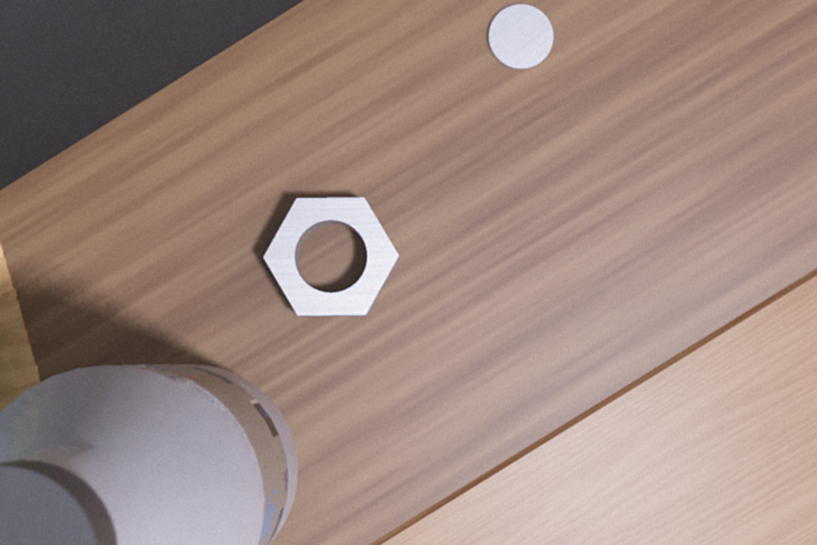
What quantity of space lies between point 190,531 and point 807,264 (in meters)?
0.233

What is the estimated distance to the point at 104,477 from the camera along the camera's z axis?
0.297 metres

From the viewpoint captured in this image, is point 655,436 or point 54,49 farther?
point 655,436

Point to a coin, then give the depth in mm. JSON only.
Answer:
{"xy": [521, 37], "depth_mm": 499}

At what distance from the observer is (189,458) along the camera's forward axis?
337 millimetres

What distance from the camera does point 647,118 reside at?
0.500 metres

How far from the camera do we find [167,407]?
1.136 ft

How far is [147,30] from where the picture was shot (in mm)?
432

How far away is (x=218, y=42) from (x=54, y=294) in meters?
0.085

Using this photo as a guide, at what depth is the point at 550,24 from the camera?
499 millimetres

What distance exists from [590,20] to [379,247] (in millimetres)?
91

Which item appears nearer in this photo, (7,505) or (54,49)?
(7,505)

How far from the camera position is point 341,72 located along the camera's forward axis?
1.642 feet

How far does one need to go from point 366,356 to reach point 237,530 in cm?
15.1

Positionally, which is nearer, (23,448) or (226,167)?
(23,448)

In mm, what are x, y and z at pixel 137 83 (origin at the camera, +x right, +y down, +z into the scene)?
(-74, -51, 476)

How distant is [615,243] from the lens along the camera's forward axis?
19.60 inches

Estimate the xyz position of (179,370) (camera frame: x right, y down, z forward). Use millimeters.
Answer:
(-52, 22, 399)
